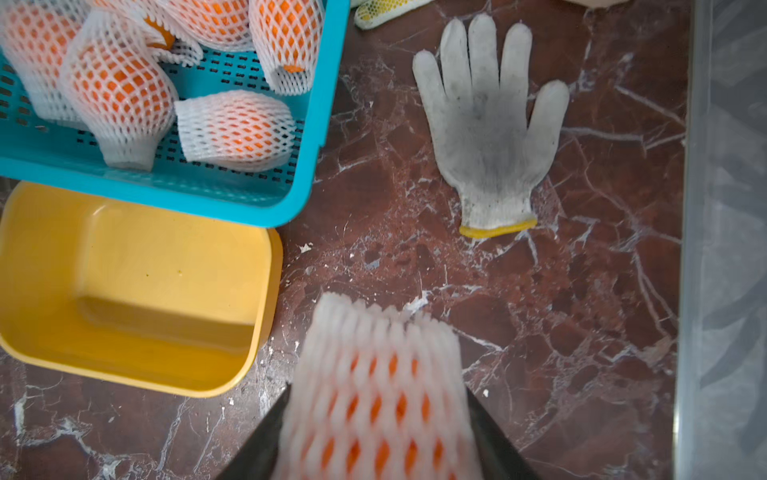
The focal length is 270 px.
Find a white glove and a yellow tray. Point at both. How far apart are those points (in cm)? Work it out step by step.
White glove: at (493, 155), depth ≈ 28.7 cm
Yellow tray: at (140, 292), depth ≈ 29.7 cm
Difference across the image ≈ 40.9 cm
Depth difference = 29.7 - 28.7 = 1.0 cm
Distance = sqrt(difference across the image^2 + depth difference^2) = sqrt(40.9^2 + 1.0^2) = 40.9 cm
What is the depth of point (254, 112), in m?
0.244
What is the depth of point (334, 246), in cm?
29.8
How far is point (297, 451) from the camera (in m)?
0.064
